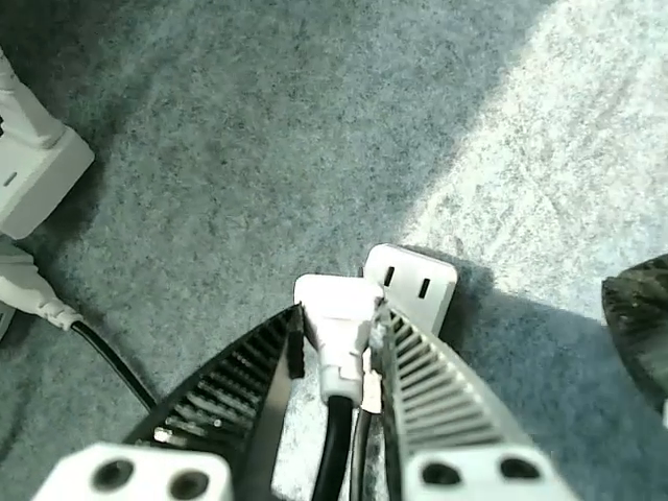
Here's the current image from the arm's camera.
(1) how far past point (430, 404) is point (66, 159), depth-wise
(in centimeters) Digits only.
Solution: 10.8
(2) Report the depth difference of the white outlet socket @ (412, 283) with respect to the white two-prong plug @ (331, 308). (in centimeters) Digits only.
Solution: 3.7
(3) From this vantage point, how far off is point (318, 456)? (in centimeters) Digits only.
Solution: 17.7
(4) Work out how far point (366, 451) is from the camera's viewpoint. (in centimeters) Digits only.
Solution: 17.3
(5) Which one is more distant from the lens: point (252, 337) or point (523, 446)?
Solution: point (252, 337)
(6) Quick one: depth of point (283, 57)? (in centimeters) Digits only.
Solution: 19.3
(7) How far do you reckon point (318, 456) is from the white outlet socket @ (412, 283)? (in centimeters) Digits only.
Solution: 7.6
